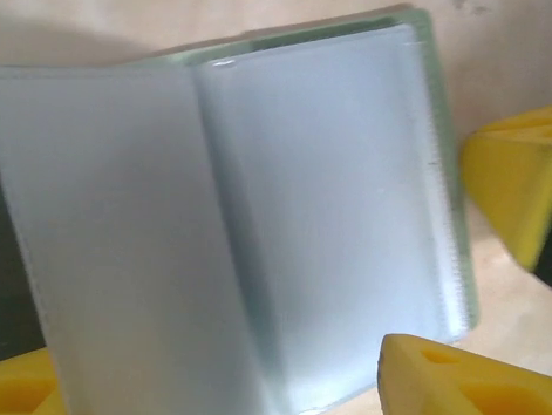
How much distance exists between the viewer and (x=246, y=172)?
0.370 ft

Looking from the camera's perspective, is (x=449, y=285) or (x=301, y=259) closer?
(x=301, y=259)

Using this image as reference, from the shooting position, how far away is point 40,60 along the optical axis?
0.321 feet

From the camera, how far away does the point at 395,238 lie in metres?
0.133

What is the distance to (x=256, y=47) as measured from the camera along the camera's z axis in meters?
0.117

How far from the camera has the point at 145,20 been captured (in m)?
0.107

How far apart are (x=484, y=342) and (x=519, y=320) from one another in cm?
1.8

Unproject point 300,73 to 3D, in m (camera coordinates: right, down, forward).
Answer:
(0.006, -0.034, 0.116)

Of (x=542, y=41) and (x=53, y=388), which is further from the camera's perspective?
(x=542, y=41)

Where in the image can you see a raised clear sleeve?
(123, 252)

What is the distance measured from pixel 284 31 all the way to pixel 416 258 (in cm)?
7.5

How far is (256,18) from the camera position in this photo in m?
0.118

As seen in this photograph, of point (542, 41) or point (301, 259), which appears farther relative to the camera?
point (542, 41)

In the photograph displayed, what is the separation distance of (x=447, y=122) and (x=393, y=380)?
3.44 inches

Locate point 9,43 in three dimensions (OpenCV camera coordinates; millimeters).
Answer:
(-58, -35, 95)

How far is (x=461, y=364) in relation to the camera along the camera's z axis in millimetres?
78

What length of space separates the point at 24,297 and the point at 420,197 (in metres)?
0.105

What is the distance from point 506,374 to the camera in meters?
0.075
